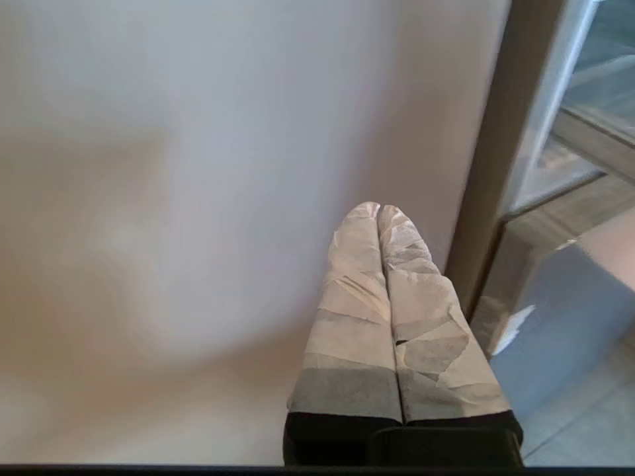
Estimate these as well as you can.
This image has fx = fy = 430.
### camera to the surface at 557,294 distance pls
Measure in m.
~0.556 m

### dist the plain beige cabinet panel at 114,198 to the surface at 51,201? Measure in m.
~0.032 m

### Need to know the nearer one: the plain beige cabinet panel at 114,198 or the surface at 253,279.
The plain beige cabinet panel at 114,198

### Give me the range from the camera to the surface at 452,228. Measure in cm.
~49.5 cm

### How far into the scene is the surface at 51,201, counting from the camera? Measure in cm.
~24.6 cm

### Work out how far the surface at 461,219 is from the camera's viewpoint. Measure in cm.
~52.3 cm

